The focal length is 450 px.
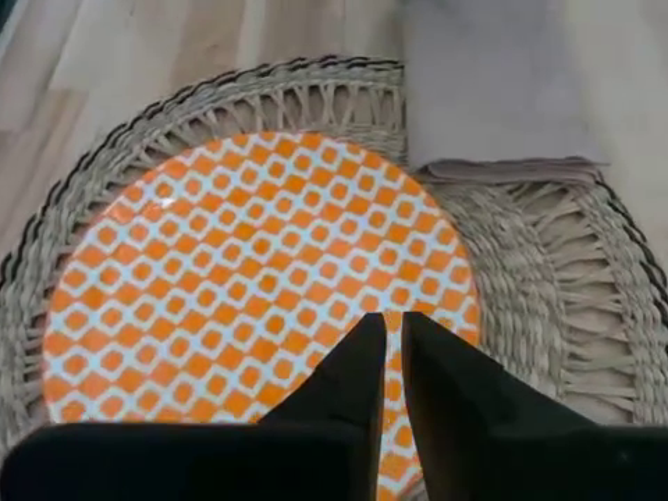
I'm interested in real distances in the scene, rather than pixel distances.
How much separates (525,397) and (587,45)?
0.362 metres

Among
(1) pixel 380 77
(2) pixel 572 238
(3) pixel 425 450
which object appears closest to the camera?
(3) pixel 425 450

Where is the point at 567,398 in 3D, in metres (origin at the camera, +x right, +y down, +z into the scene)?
(0.117, 0.075, 0.222)

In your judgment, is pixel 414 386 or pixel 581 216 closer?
pixel 414 386

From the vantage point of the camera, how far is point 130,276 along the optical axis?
0.243 meters

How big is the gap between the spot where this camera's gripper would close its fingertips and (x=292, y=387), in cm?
12.2

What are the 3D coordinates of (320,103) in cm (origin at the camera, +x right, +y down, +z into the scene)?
(-0.9, -10.1, 31.2)

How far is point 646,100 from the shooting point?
1.013ft

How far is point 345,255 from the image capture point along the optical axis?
246mm

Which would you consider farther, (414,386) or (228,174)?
(228,174)

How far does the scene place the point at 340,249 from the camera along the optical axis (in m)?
0.248

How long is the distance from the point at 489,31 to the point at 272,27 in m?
0.166

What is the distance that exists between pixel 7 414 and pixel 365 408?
0.241 m

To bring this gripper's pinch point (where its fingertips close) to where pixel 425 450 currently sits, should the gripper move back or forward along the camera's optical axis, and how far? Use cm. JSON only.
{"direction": "back", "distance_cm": 2.5}

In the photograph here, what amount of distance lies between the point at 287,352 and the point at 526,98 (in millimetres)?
241

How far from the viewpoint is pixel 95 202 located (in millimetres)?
281

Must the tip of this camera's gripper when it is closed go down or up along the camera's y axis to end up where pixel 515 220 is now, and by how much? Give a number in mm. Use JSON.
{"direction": "up", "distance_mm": 37}

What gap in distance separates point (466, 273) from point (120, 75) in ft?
0.935

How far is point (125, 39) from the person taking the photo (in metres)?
0.351

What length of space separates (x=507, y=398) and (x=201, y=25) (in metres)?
0.370

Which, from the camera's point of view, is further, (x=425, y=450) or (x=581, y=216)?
(x=581, y=216)

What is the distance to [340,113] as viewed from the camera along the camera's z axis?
308mm

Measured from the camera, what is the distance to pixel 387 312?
9.08 inches

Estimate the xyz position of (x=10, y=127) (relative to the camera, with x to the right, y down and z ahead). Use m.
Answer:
(-0.224, -0.085, 0.318)

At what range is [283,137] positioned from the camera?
0.880 feet

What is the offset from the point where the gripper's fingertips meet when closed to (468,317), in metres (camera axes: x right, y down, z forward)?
(0.052, 0.014, 0.110)

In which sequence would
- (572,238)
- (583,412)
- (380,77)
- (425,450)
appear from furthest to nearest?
(380,77), (572,238), (583,412), (425,450)
